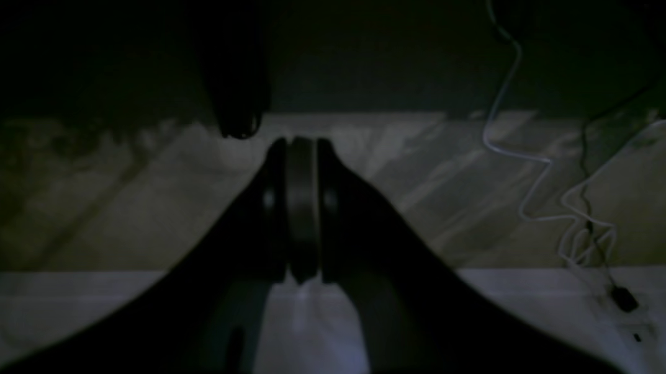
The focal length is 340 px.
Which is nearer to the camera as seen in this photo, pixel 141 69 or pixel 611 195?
pixel 141 69

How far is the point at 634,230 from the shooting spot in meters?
1.056

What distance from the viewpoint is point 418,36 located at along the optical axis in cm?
59.2

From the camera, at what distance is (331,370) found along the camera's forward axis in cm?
97.8

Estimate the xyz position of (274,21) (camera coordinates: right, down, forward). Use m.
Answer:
(-0.096, -0.270, 0.552)

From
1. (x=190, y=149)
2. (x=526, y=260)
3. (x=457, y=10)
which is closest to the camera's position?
(x=457, y=10)

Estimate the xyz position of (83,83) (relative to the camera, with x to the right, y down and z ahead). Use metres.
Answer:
(-0.477, -0.198, 0.619)

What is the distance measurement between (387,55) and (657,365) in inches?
52.42

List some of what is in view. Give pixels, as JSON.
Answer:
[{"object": "white cable", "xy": [541, 160]}]

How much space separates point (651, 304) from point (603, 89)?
0.926 meters

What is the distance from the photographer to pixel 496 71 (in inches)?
25.75

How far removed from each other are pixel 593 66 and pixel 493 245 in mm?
554

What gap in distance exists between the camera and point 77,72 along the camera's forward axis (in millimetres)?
604

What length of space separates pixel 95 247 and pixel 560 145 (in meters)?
1.246

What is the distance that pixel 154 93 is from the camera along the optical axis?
648 mm

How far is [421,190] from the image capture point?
2.795ft

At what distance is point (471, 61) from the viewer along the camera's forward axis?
634 millimetres
